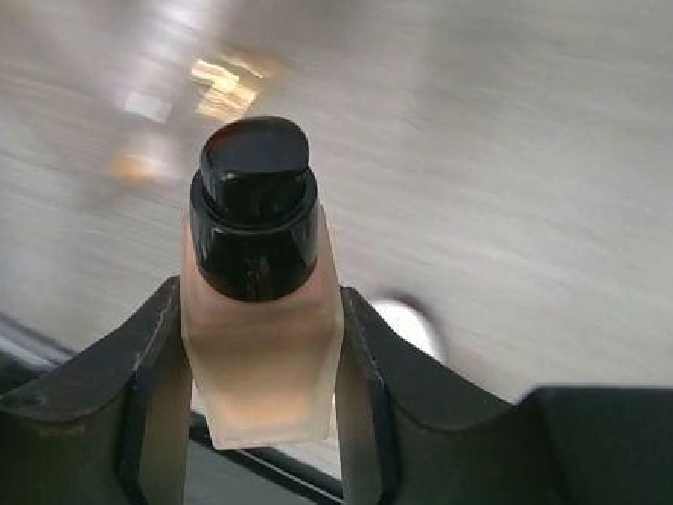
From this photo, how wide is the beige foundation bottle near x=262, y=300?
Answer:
It's about 3.1 centimeters across.
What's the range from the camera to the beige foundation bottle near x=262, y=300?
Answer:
11.5 centimeters.
